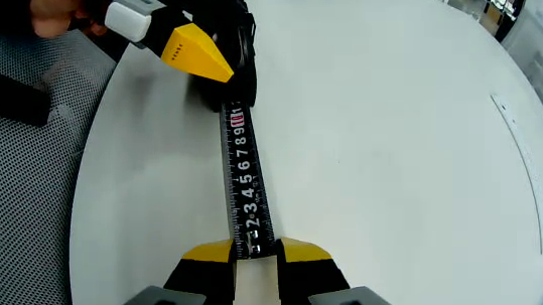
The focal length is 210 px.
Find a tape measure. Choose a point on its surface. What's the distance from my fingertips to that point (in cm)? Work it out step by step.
Where the fingertips would meet: pixel (257, 236), depth ≈ 12.5 cm
Tape measure: pixel (250, 221), depth ≈ 12.1 cm
Forward = object depth − fingertip depth = 12.1 − 12.5 = -0.4 cm
Right of the fingertips ≈ -0.4 cm
Down from the fingertips ≈ -1.2 cm
Total distance = √(forward² + right² + down²) = √((-0.4)² + (-0.4)² + (-1.2)²) = 1.3 cm
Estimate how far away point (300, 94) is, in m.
0.189
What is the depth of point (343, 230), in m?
0.124
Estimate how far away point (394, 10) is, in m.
0.302
